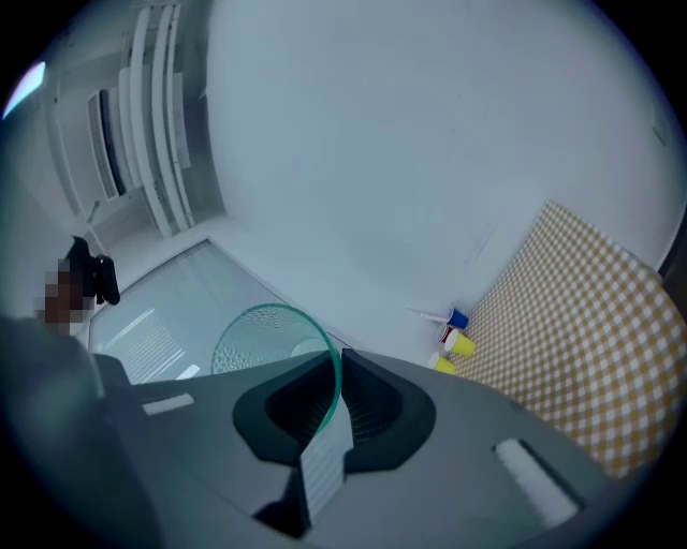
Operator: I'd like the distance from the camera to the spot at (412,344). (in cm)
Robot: Approximately 57.6 cm.
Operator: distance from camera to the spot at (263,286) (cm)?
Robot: Approximately 74.6 cm.
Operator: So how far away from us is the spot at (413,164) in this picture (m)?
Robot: Approximately 0.414 m.
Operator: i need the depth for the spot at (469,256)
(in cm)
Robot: Approximately 46.0 cm.
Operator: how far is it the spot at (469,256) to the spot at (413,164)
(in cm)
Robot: Approximately 34.7 cm.
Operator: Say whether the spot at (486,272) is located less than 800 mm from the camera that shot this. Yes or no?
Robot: Yes.
